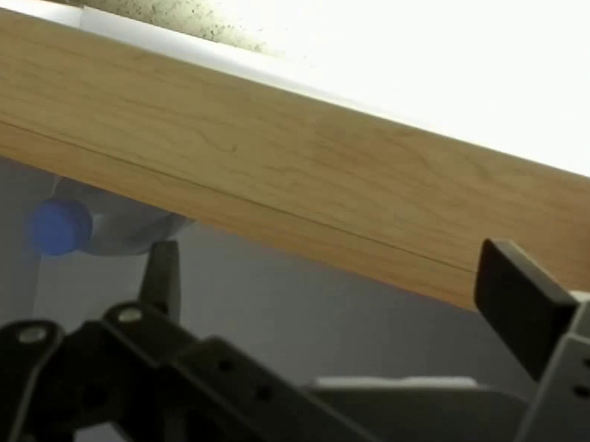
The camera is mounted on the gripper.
Measured from the camera, the smooth blue cap near (61, 228) is 0.283 meters away.
Point (262, 289) sits 0.563 meters from the camera.
Looking through the camera, point (303, 426) is about 0.077 meters away.
The smooth blue cap near (61, 228) lies at a distance from point (303, 426) of about 0.243 meters.
